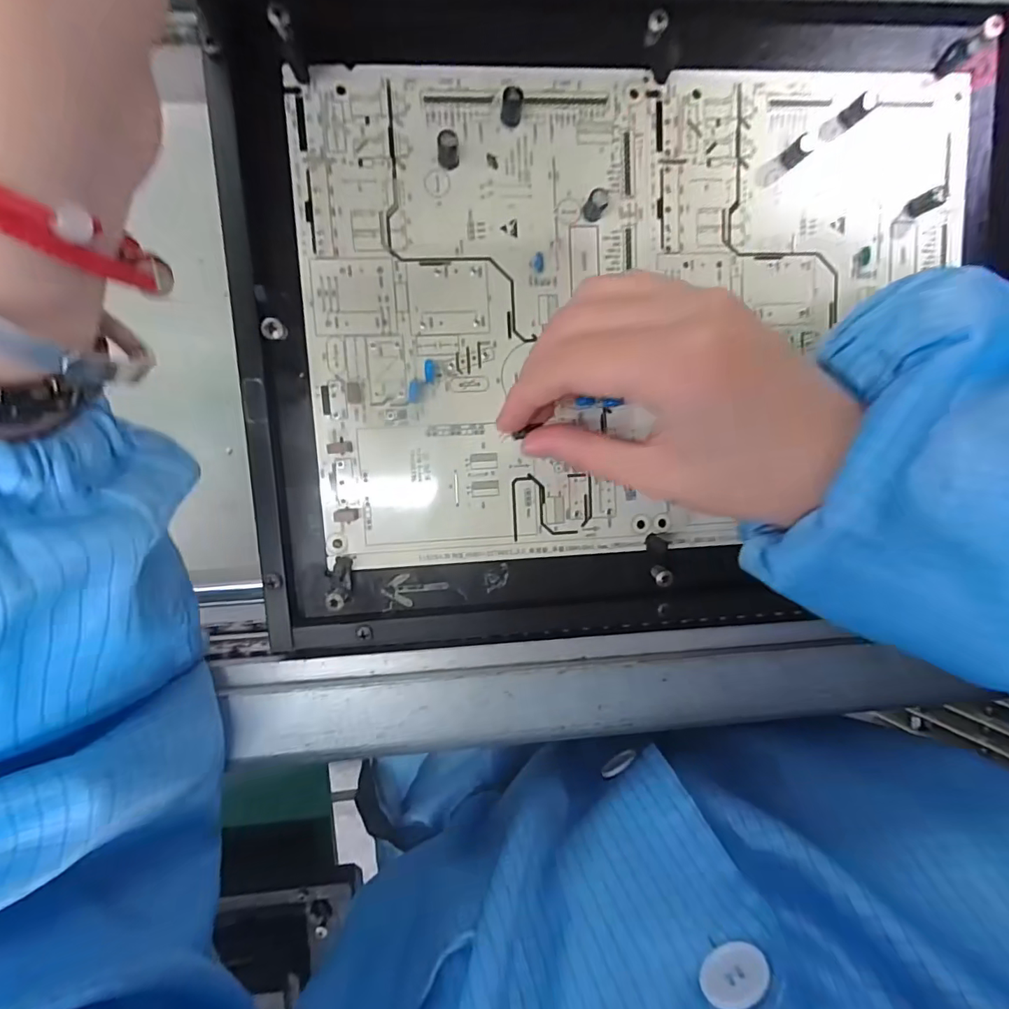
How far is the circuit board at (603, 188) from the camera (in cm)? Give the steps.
Edges: (299, 256), (961, 256)
True span ≈ 28.3 cm
Apparent span = 961 − 299 = 662 px
Focal length ≈ 500 px
Distance from the camera = focal length × true span / apparent span = 500 × 28.3 / 662 = 21.4 cm
